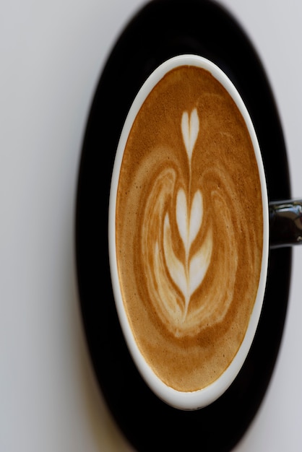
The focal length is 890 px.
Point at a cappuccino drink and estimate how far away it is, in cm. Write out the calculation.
Pixel: (188, 229)
Edge pixels: (188, 64), (188, 390)
Apparent size = 390 - 64 = 326 px
True size ≈ 8.9 cm
Distance = focal length × true size / apparent size = 890 × 8.9 / 326 = 24.3 cm
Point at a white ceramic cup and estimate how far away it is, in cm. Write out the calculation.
Pixel: (123, 318)
Edge pixels: (183, 55), (189, 407)
Apparent size = √((189 - 183)² + (407 - 55)²) = 352 px
True size ≈ 9.3 cm
Distance = focal length × true size / apparent size = 890 × 9.3 / 352 = 23.5 cm
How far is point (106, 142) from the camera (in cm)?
23.9
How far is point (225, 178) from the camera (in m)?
0.25
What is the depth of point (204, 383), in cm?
24.0
